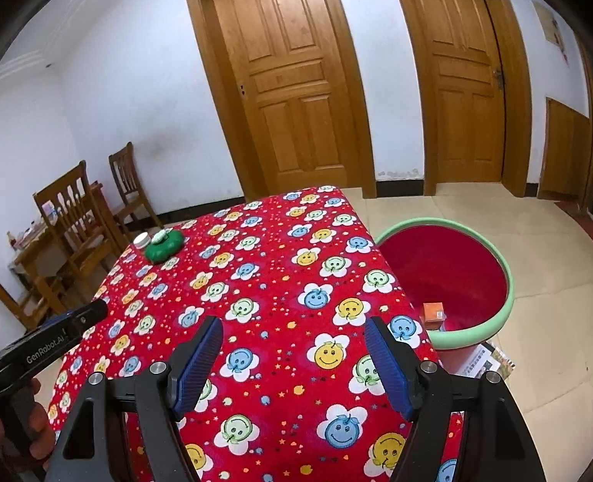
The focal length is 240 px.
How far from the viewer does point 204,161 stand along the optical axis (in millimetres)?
1680

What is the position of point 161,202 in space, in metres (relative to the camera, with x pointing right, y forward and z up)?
(-1.265, 1.971, 0.380)

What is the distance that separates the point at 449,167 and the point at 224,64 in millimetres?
1841

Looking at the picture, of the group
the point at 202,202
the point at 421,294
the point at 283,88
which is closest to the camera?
the point at 421,294

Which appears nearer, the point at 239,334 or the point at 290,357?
the point at 290,357

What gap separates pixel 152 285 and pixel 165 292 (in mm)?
49

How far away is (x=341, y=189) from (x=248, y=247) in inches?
60.87

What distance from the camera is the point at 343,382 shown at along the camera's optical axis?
0.170 meters

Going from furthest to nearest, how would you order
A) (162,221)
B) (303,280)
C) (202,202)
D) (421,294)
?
(162,221), (202,202), (421,294), (303,280)

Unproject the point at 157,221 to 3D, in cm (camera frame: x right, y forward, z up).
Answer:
(-132.5, 199.1, 20.6)

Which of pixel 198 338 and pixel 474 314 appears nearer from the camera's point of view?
pixel 198 338

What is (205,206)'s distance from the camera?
193.0 centimetres

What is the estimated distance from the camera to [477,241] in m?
0.315

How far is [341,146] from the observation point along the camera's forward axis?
1.630 meters

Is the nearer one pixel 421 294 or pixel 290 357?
pixel 290 357

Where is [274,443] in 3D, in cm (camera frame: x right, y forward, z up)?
(-1.7, 13.4, -15.5)

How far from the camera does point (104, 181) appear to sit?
1.899 meters

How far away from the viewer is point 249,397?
17.2cm

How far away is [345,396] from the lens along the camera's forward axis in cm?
15.8

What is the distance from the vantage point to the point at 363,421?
0.445 feet

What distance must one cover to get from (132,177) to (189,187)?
60.5cm

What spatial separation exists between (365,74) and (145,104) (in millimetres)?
1654

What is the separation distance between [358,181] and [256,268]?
5.249ft
